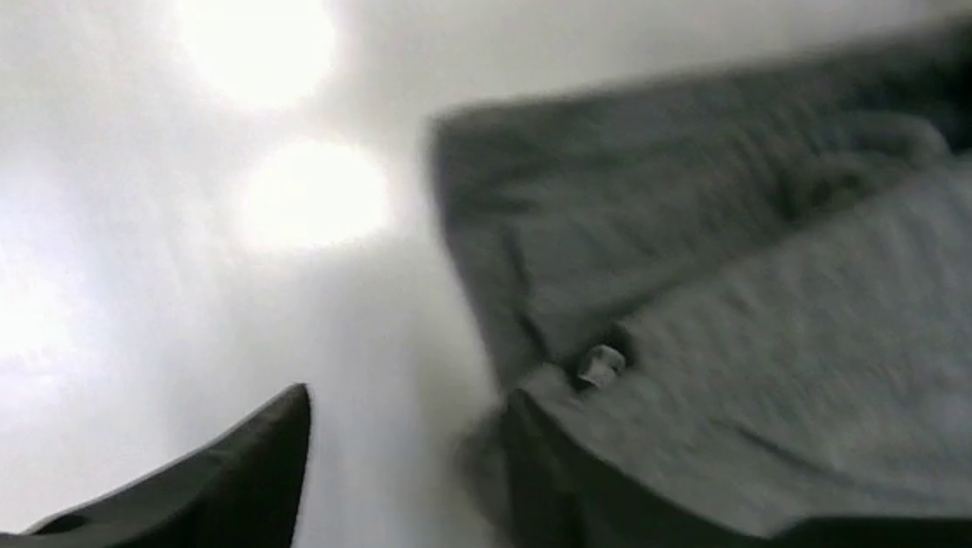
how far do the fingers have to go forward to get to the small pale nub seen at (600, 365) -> 0.039 meters
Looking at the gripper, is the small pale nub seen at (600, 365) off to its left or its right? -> right
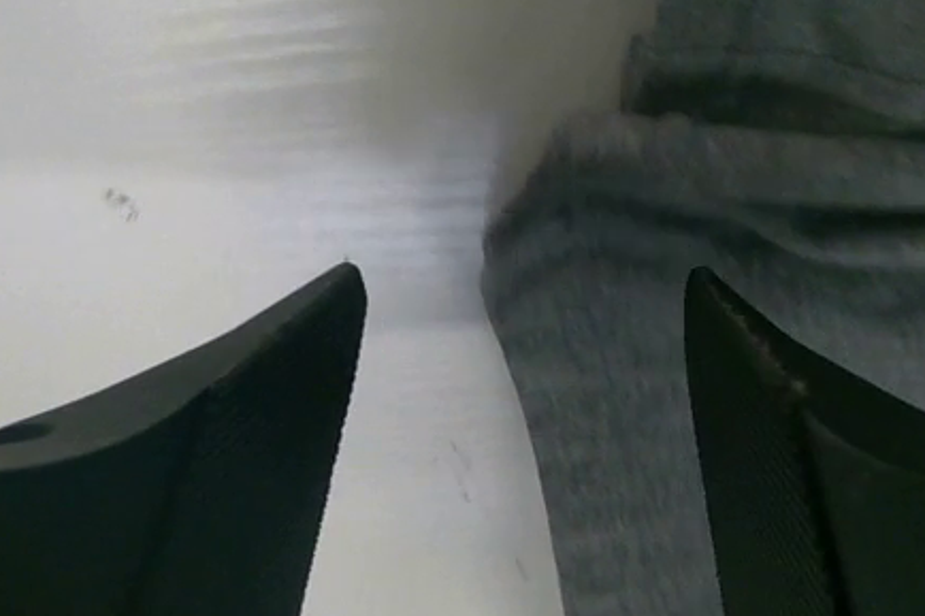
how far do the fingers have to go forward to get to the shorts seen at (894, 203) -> 0.017 meters
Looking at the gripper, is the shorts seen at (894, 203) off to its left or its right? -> right
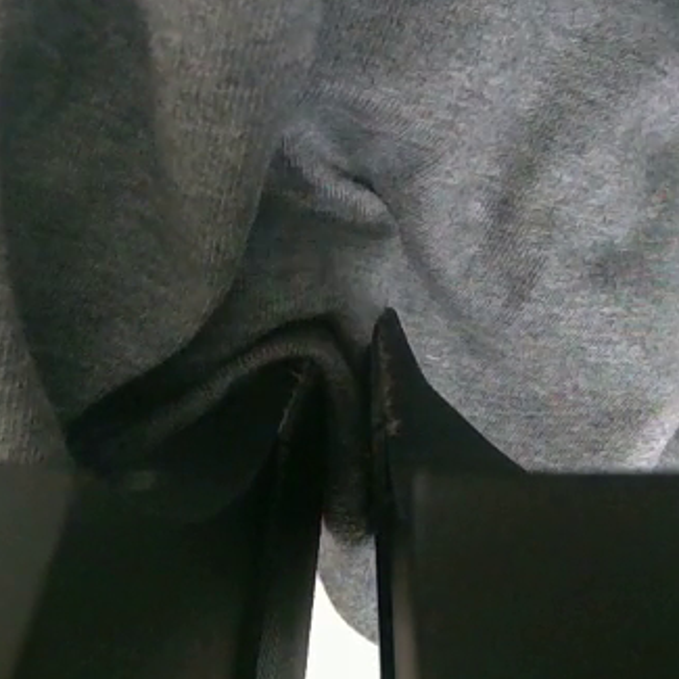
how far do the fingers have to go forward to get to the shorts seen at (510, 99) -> 0.030 meters
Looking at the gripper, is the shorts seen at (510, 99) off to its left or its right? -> right
